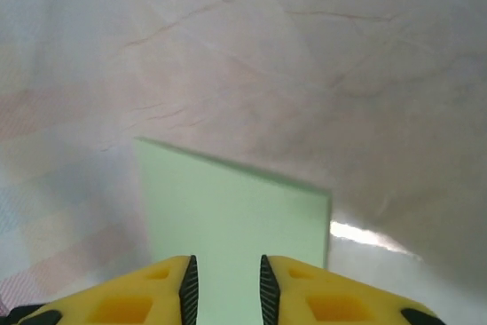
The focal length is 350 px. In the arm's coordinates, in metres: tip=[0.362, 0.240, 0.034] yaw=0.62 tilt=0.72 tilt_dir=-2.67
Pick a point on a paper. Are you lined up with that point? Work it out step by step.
Paper: at (225, 213)
Where the gripper would land if lowered vertically: (287, 224)
Error right in the image ~ -0.027 m
Error up in the image ~ -0.007 m (measured parallel to the ground, though from here the point appears above the landing spot)
Image right, in the arm's axes = (cos(yaw), sin(yaw)) = (cos(0.62), sin(0.62)) = (0.814, 0.581)
Image up, in the arm's axes = (-sin(yaw), cos(yaw)) = (-0.581, 0.814)
Move = error right * image right + error up * image up = -0.027 * (0.814, 0.581) + (-0.007) * (-0.581, 0.814) = (-0.018, -0.021) m
Target = tip + move = (0.362, 0.240) + (-0.018, -0.021) = (0.344, 0.219) m
Length of the move = sqrt((-0.018)**2 + (-0.021)**2) = 0.028 m
Lined up (within 0.02 m)? 0.028 >= 0.02, so no
